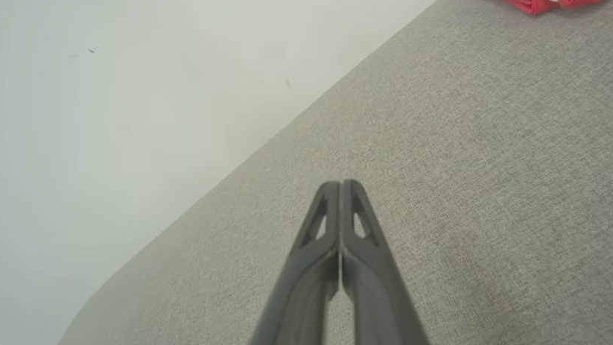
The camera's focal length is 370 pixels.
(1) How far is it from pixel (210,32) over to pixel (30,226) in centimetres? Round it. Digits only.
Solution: 61
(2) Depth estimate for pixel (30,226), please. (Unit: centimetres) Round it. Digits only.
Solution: 85
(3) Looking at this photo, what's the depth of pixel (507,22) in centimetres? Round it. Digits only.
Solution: 27
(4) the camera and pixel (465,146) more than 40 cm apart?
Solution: No
